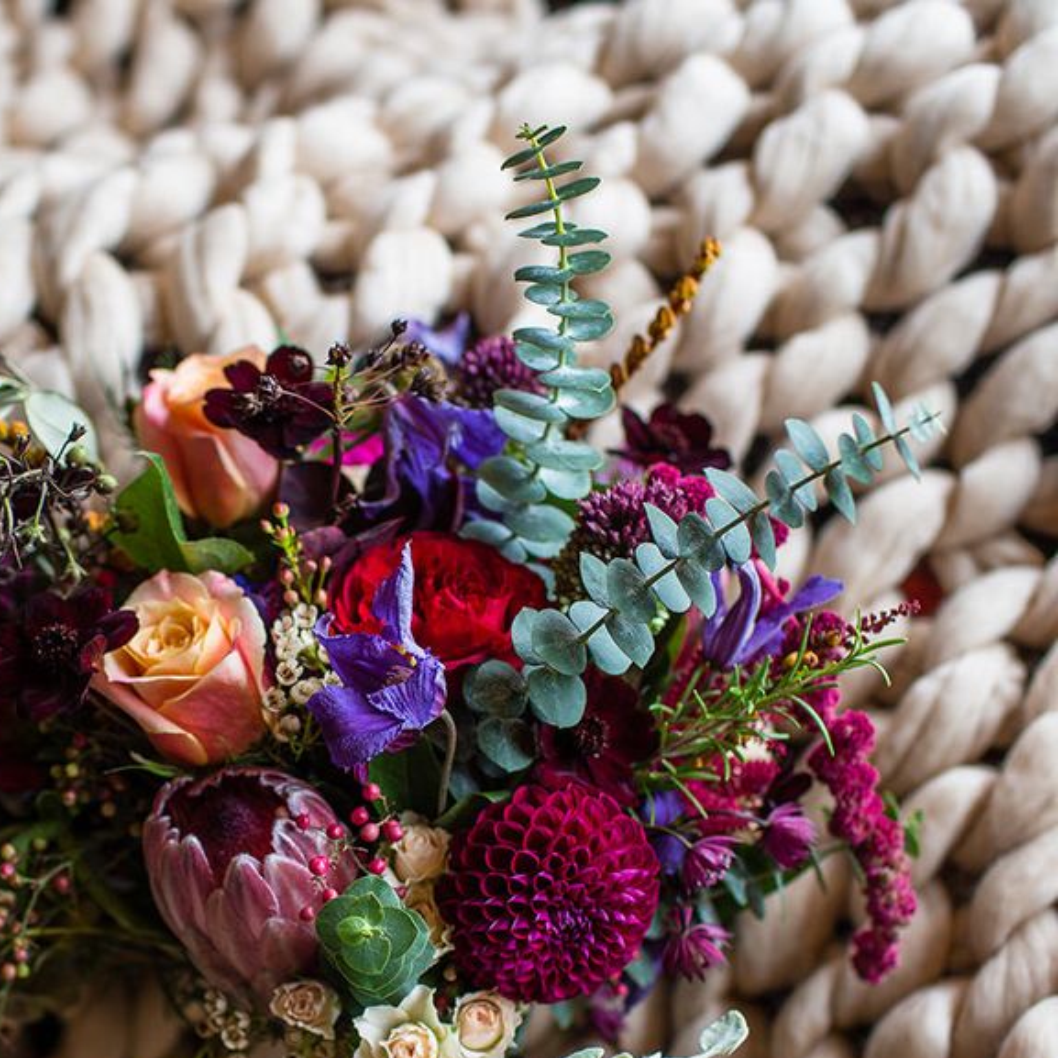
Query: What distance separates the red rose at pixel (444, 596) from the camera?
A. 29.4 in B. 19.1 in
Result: A
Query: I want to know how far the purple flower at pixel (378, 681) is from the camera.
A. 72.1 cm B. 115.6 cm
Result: A
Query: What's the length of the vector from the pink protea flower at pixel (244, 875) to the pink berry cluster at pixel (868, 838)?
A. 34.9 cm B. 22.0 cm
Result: B
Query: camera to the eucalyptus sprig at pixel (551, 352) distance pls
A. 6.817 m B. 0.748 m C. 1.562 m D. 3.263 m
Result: B
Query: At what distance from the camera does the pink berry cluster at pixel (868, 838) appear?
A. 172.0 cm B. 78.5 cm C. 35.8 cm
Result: B
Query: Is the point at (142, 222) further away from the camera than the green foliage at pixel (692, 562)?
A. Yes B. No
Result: A
